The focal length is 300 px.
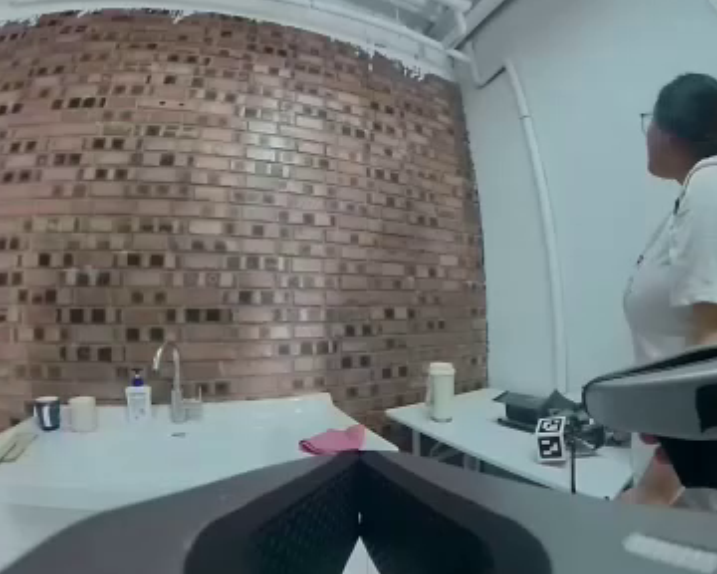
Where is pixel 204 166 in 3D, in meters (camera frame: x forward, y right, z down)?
(0.970, -0.543, -0.433)

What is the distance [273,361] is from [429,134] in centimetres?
128.7

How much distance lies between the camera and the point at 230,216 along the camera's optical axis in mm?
994

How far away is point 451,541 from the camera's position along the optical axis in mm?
56

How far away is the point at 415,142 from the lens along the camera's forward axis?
1.38 meters

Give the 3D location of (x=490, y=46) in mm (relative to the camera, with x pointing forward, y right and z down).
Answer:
(1362, 725, -1341)

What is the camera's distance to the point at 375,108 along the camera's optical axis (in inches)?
51.39

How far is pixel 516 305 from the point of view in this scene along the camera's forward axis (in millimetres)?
1295

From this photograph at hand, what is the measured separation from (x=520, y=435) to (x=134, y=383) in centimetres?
113.6

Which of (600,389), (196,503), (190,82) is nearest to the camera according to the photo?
(196,503)

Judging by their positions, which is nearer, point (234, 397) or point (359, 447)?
point (359, 447)

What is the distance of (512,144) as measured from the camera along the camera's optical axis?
4.272 feet

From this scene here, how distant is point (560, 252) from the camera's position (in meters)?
1.10

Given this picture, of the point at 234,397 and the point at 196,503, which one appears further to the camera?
the point at 234,397

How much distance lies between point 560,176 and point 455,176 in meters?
0.52

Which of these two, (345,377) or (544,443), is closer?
(544,443)

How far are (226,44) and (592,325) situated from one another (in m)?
1.86

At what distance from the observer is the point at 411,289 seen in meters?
1.27

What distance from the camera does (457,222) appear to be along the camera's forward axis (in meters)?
1.43

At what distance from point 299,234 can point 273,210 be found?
0.420 ft

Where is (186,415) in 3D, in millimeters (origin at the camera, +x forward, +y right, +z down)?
(795, -527, 386)

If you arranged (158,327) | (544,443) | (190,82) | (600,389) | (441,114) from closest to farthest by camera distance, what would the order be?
(600,389) → (544,443) → (158,327) → (190,82) → (441,114)

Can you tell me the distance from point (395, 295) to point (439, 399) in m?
0.47
